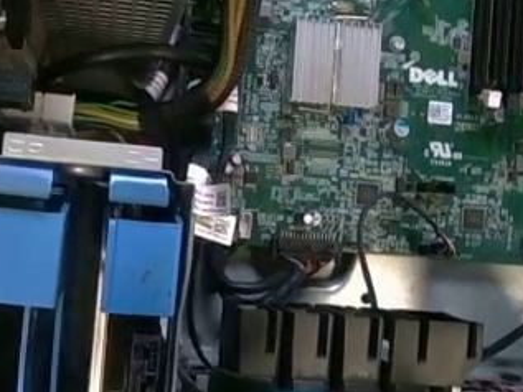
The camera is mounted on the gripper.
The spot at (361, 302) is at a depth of three hundred fifty millimetres.
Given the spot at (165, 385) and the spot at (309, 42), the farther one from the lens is the spot at (309, 42).
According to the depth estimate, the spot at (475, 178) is three hundred fifty-two millimetres from the camera.
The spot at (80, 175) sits one hundred seventy-nine millimetres from the camera.
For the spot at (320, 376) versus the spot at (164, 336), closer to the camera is the spot at (164, 336).
